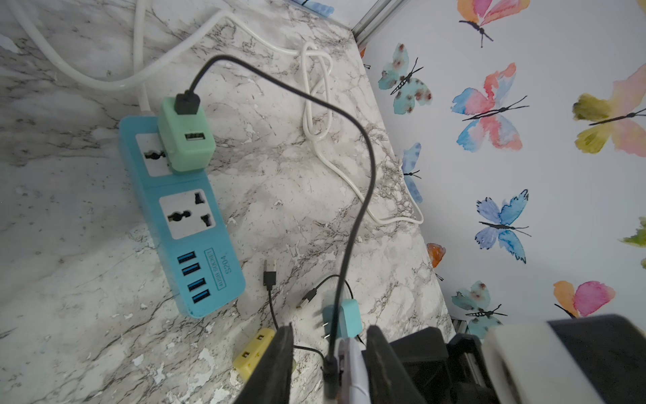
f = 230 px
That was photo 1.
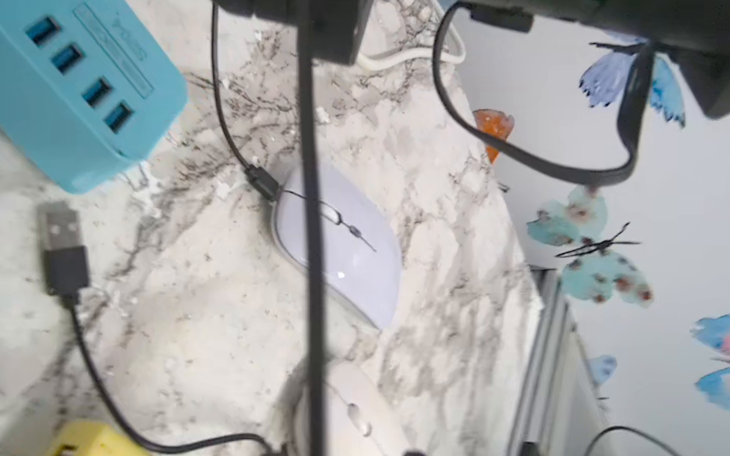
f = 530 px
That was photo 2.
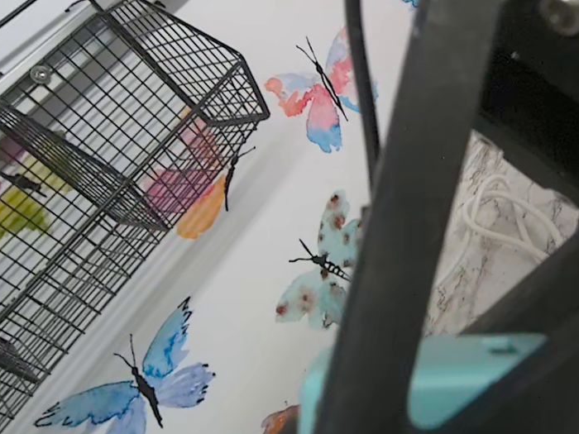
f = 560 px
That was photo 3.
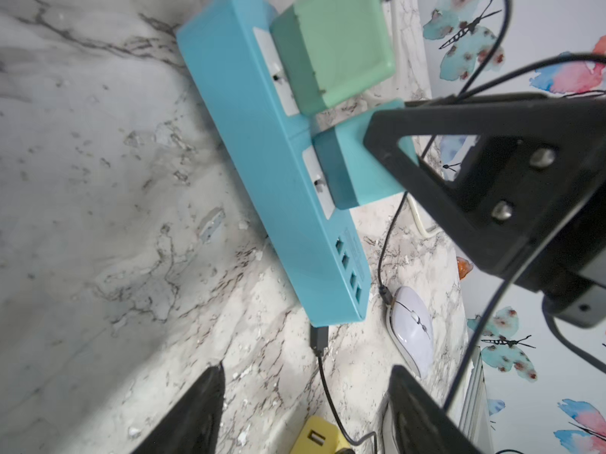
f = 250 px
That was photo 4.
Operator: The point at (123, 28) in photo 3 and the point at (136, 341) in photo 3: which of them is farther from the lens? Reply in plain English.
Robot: The point at (136, 341) in photo 3 is the more distant one.
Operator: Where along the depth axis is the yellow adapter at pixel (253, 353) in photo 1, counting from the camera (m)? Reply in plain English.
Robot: Close to 0.205 meters.
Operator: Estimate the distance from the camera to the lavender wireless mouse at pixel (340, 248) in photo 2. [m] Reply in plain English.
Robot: Depth: 0.277 meters.
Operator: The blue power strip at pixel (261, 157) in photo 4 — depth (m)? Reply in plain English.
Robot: Close to 0.118 meters.
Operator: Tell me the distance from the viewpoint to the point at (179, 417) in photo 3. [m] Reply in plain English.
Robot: 0.601 meters or so.
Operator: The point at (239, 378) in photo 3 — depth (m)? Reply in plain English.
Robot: Looks like 0.627 meters.
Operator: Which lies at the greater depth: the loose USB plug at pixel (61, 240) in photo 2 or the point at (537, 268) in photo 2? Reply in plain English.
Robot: It's the point at (537, 268) in photo 2.
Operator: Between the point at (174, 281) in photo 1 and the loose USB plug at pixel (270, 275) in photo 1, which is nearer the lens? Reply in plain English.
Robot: That's the point at (174, 281) in photo 1.
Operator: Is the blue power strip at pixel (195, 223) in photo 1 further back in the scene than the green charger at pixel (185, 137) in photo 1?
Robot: Yes.
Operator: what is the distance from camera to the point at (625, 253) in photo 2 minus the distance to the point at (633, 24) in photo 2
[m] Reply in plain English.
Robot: It's 0.498 meters deeper.
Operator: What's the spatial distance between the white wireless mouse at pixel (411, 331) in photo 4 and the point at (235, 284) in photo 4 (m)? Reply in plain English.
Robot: ~0.192 meters
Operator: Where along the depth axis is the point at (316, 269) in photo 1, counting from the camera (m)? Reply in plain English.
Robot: 0.303 meters from the camera.
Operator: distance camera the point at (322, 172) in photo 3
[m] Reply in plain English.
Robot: It's about 0.658 meters away.
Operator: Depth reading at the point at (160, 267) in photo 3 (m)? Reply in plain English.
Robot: The depth is 0.579 meters.
